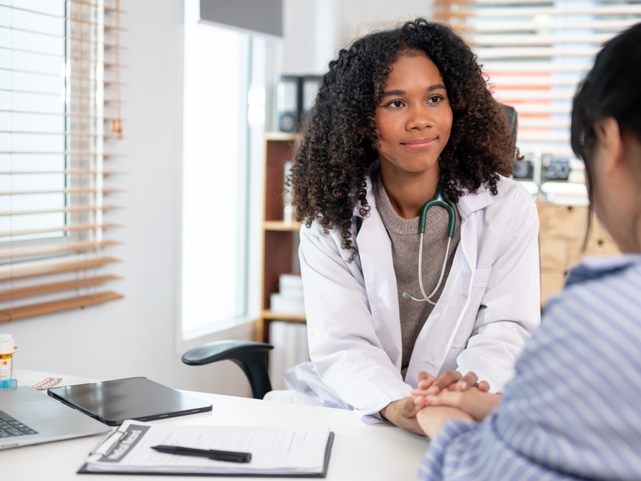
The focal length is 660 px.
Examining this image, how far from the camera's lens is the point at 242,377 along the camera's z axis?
316 cm

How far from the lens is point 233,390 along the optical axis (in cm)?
312

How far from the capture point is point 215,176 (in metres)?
3.04

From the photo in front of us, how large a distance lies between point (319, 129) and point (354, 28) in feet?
6.11

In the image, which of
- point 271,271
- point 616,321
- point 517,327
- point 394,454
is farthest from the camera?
point 271,271

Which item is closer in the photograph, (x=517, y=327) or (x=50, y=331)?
(x=517, y=327)

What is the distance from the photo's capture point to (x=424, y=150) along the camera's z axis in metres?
1.61

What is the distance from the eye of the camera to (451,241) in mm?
1667

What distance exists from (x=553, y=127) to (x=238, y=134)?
62.3 inches

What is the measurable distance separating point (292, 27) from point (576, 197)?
165 cm

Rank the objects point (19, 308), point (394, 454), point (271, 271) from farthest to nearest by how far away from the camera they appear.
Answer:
point (271, 271) → point (19, 308) → point (394, 454)

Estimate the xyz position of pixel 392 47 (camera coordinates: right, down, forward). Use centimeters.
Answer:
(18, -47, 163)

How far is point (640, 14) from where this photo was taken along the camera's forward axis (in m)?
3.21

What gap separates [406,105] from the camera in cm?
163

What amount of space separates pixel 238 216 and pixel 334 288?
170cm

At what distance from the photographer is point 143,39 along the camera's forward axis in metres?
2.42

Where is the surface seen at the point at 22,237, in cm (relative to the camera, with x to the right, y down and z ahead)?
(-95, -1, 214)

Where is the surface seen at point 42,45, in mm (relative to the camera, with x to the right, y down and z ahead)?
(-887, -622, 2131)

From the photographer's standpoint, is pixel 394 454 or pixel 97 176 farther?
pixel 97 176

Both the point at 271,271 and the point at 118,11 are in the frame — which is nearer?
the point at 118,11

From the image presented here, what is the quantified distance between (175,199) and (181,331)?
566 millimetres

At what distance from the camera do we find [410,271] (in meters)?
1.68

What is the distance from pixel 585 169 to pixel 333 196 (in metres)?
0.87
